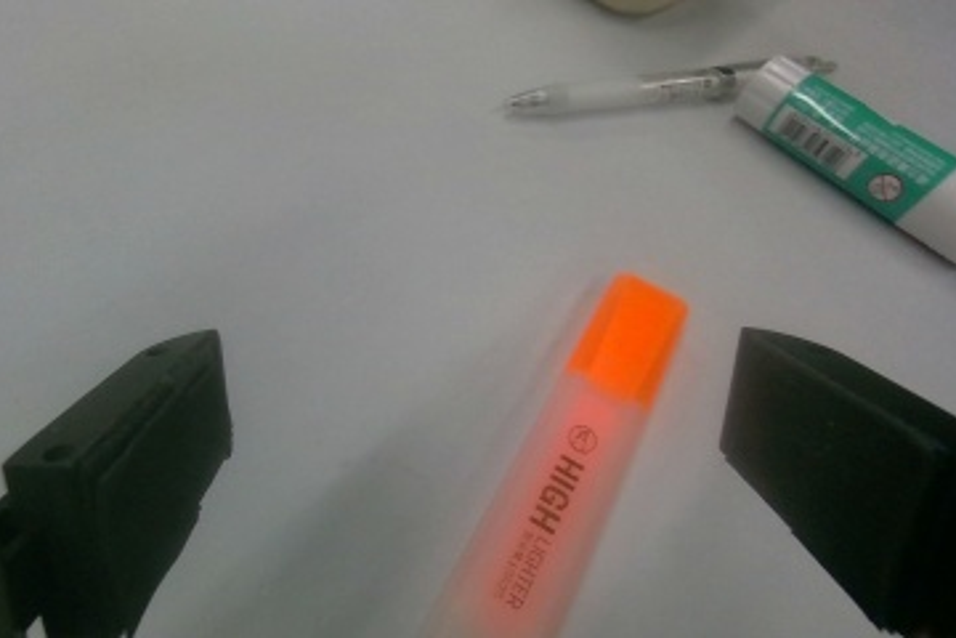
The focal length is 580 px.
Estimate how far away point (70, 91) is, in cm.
21.5
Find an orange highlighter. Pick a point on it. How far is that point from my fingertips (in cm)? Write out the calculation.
Where the fingertips would meet: at (469, 357), depth ≈ 11.4 cm
Orange highlighter: at (561, 479), depth ≈ 14.8 cm
Forward = object depth − fingertip depth = 14.8 − 11.4 = 3.4 cm
Right of the fingertips ≈ 2.7 cm
Down from the fingertips ≈ 3.4 cm
Distance = √(forward² + right² + down²) = √(3.4² + 2.7² + 3.4²) = 5.5 cm
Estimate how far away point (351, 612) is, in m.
0.133
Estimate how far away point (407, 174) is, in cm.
20.5
